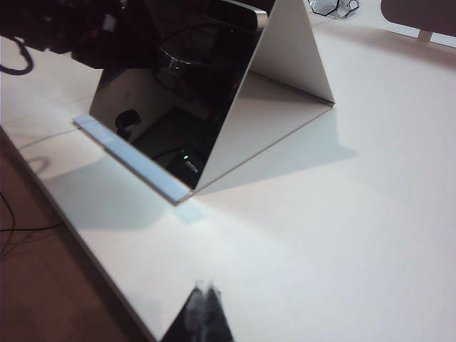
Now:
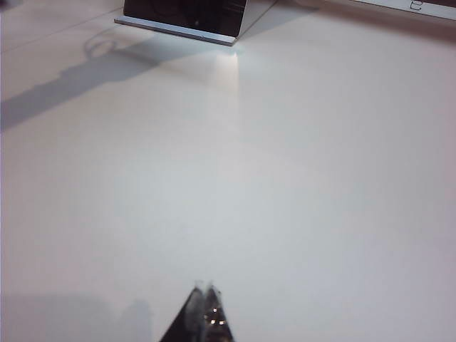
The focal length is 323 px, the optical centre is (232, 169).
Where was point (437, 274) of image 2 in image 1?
out of view
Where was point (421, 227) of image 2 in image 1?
out of view
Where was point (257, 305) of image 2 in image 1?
out of view
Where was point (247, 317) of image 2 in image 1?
out of view
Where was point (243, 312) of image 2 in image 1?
out of view
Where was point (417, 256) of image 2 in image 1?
out of view
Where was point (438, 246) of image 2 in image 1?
out of view
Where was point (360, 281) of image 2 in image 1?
out of view
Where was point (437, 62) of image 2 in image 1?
out of view
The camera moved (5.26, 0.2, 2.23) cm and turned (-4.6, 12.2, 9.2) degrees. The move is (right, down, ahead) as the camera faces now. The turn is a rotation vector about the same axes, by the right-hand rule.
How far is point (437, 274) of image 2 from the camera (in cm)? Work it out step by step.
Same point in image 1: out of view, so can't triangulate
Estimated depth ≈ 20.5 cm
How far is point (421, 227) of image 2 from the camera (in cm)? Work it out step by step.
Same point in image 1: out of view, so can't triangulate
Estimated depth ≈ 23.1 cm
